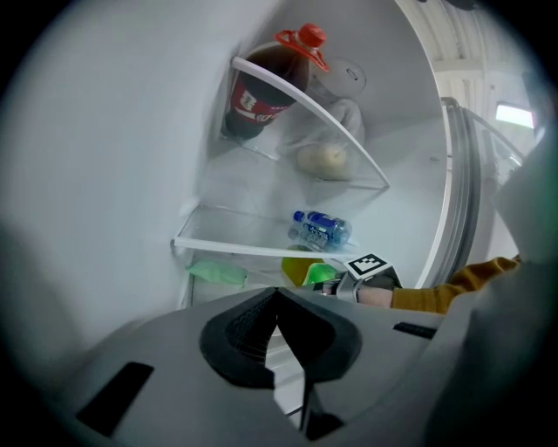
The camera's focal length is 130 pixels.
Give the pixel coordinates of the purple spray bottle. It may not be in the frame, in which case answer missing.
missing
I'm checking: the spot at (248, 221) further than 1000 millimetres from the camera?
No
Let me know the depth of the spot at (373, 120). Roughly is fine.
Approximately 283 millimetres
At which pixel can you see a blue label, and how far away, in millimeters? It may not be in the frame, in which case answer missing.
(321, 228), 378 millimetres
